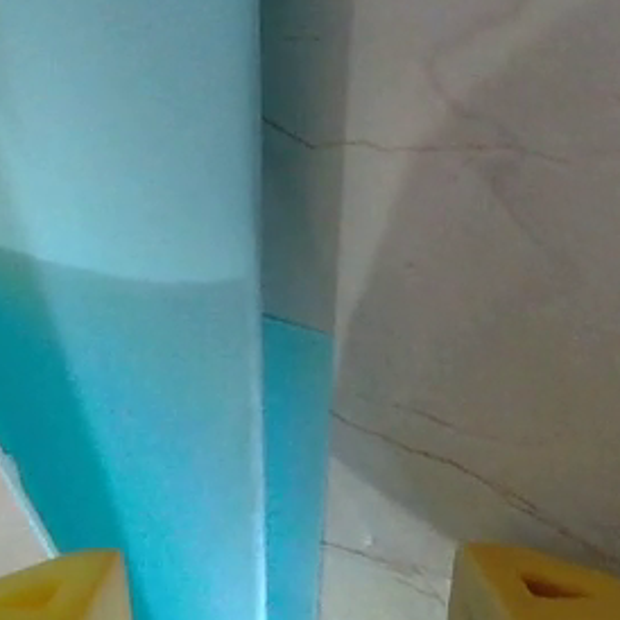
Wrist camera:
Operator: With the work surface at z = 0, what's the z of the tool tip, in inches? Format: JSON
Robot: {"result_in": 0.7}
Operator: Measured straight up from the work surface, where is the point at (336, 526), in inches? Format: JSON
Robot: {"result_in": 0.0}
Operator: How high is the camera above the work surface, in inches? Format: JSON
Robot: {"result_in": 3.3}
